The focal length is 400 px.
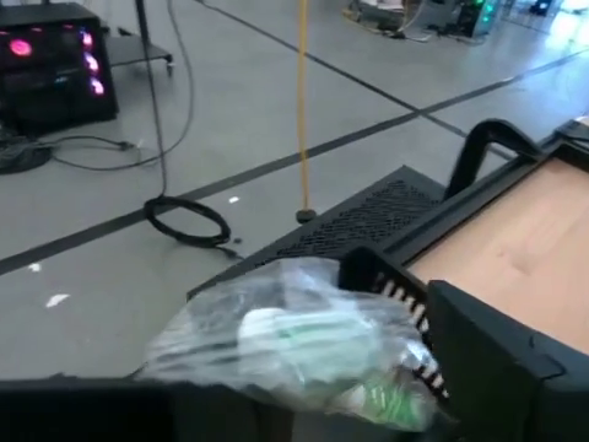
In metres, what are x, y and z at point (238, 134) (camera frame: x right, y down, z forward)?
(-0.287, -0.453, 2.120)

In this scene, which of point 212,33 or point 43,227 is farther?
point 212,33

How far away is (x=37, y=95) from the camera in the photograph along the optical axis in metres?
1.88

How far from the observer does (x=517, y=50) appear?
3.88 meters

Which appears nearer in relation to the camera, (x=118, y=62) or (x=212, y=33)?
(x=118, y=62)

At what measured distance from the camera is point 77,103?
200.9 cm

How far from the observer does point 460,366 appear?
0.266 feet

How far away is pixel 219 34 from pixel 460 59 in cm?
212.2

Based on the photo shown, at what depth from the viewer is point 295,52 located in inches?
125.12

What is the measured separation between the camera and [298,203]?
1731 millimetres

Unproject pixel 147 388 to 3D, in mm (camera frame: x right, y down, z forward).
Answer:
(-13, 15, 37)

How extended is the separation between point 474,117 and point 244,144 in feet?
5.13

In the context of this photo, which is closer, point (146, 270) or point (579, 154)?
point (579, 154)

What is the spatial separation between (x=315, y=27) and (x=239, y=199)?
8.954ft

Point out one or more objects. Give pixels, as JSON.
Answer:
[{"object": "black basket", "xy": [404, 295]}, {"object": "clear wrapper", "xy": [300, 338]}]

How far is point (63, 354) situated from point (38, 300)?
23.0 centimetres

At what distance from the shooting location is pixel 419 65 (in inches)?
128.05

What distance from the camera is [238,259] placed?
4.774ft
